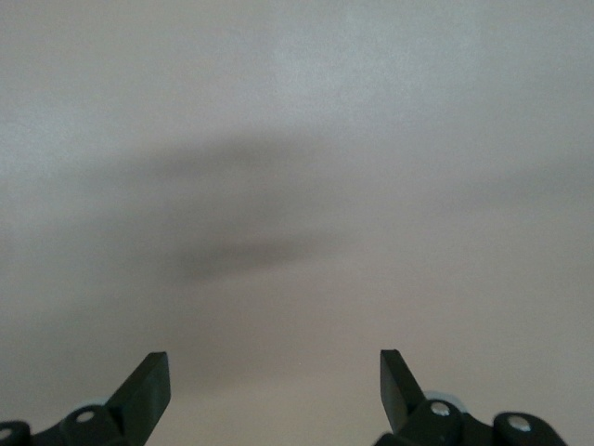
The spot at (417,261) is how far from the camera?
40.2 cm
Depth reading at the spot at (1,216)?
37.6 cm
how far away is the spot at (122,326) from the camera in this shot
41.7 cm
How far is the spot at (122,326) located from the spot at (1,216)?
17.3 cm
